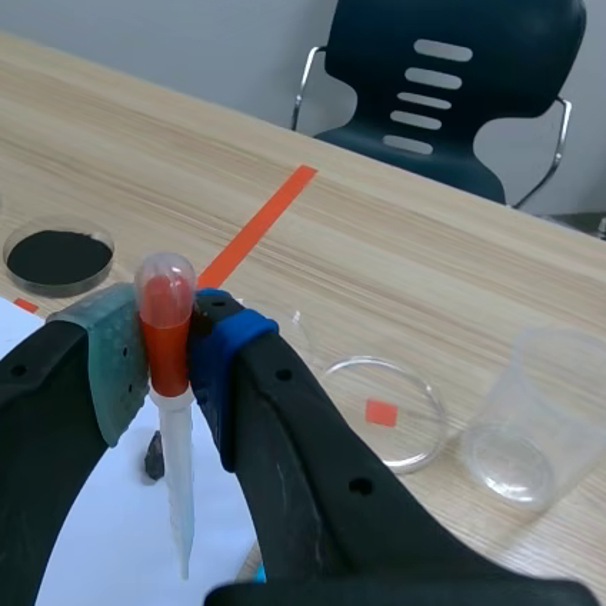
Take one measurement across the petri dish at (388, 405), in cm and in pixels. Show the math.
Actual size ≈ 9.1 cm
Edge pixels: (346, 359), (437, 455)
Size in pixels = √((437 − 346)² + (455 − 359)²) = 132 px
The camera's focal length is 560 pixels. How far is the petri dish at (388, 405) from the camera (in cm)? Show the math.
Distance = focal length × actual size / size in pixels = 560 × 9.1 / 132 = 38.6 cm
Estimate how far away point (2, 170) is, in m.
0.549
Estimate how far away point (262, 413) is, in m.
0.084
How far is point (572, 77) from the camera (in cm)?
136.8
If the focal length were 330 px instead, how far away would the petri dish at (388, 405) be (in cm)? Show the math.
Distance = focal length × actual size / size in pixels = 330 × 9.1 / 132 = 22.8 cm
